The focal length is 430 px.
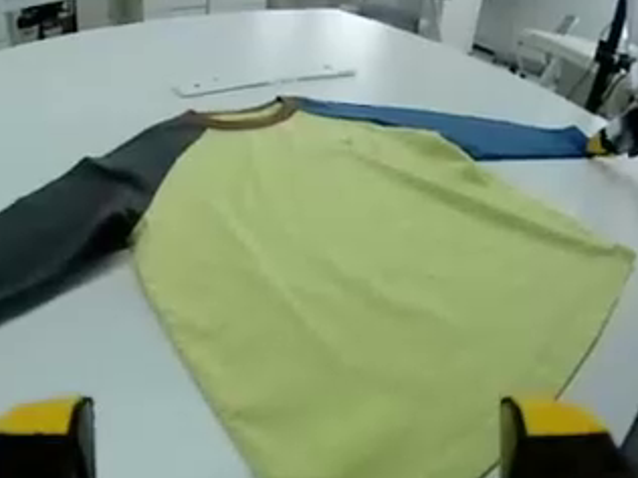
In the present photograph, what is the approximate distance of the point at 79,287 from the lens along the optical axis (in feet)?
0.815

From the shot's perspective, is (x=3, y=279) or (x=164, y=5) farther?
(x=164, y=5)

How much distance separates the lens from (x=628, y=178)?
0.498 meters

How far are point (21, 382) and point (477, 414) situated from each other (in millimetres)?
255

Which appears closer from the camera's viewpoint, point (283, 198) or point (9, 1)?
point (283, 198)

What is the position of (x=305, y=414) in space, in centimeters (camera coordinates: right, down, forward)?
(-0.6, 8.9, 20.4)

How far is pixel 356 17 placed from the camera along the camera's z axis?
1.160 meters

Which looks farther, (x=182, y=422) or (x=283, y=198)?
(x=283, y=198)

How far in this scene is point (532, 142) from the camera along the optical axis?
1.726ft

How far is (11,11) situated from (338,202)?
233.8 cm

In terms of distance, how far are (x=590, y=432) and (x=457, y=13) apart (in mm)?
4863

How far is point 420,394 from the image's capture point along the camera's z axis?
0.219 metres

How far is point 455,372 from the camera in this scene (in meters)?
0.233

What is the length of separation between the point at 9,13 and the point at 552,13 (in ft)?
17.200

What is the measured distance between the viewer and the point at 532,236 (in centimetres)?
34.7

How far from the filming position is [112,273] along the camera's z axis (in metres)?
0.263

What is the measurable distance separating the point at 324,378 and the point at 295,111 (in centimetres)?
35.3

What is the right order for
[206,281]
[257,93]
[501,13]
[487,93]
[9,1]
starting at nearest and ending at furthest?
[206,281] < [257,93] < [487,93] < [9,1] < [501,13]

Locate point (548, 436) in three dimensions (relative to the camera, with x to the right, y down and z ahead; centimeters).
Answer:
(5.6, 4.8, 8.5)

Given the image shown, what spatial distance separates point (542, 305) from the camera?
282 millimetres

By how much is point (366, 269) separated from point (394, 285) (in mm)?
23

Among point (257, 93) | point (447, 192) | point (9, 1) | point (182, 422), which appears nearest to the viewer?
point (182, 422)

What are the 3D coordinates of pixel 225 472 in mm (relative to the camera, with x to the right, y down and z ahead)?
(-42, 110, 174)
